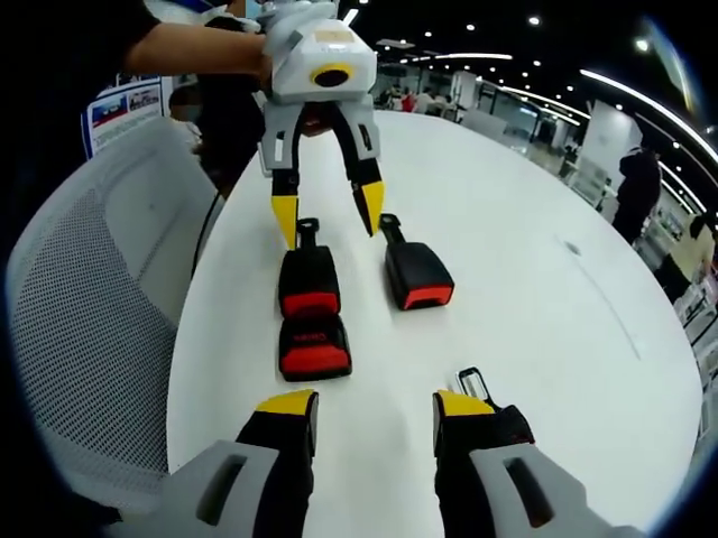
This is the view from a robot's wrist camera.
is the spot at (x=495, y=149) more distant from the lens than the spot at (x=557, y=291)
Yep

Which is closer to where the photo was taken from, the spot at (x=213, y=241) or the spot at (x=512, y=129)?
The spot at (x=213, y=241)

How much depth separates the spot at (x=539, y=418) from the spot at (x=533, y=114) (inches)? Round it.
Approx. 132 in

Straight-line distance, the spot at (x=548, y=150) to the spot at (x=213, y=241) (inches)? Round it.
Approx. 238 in

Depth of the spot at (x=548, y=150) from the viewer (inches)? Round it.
Approx. 140 in

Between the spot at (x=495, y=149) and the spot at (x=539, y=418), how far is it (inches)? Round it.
Approx. 42 in

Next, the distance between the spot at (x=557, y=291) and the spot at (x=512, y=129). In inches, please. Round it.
Approx. 237 in

